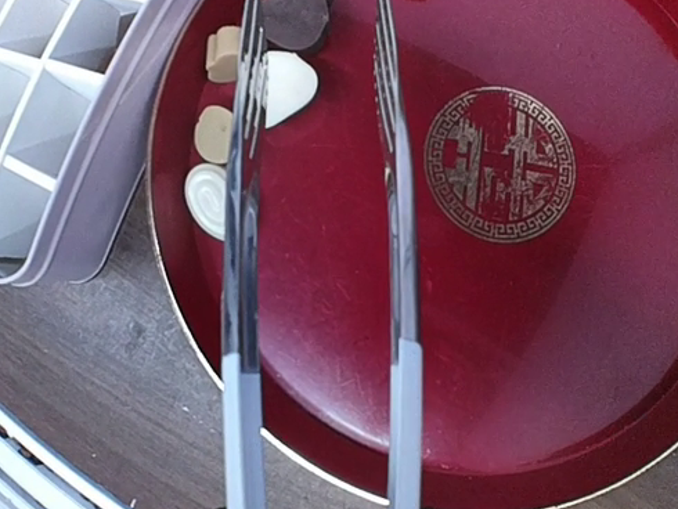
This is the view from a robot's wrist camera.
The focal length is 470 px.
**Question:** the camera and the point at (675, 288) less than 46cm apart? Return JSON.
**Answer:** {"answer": true}

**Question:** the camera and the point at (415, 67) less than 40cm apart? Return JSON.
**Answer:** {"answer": true}

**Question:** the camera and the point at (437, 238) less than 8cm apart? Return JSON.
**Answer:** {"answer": false}

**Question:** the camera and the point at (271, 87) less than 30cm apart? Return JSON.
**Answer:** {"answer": true}

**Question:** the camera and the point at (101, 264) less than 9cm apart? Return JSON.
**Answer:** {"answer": false}

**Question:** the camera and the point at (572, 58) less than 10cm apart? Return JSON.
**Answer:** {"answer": false}

